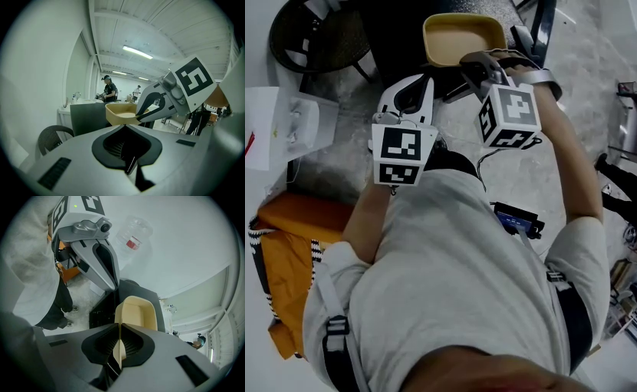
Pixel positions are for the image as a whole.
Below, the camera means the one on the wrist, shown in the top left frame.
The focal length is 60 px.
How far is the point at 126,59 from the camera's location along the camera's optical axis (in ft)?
8.540

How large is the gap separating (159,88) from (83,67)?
2452mm

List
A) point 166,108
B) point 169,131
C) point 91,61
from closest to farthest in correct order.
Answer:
point 166,108 < point 169,131 < point 91,61

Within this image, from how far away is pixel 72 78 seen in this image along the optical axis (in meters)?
1.133

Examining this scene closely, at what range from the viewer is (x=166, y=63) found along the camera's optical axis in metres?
2.351

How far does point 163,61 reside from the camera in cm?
221.5

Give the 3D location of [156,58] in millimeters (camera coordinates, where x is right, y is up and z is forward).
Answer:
(1588, 1814, 2223)

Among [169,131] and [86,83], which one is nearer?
[169,131]

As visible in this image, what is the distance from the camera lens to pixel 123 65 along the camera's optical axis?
365.2 cm

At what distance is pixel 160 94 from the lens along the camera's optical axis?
13.5 centimetres

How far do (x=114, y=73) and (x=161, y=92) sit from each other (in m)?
4.763

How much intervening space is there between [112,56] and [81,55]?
1.474m

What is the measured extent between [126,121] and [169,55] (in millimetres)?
3017

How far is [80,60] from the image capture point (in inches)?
52.71

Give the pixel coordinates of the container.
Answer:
(119,114)

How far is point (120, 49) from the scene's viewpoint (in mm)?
2009

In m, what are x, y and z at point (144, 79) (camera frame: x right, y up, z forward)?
(1.886, 1.557, 4.848)
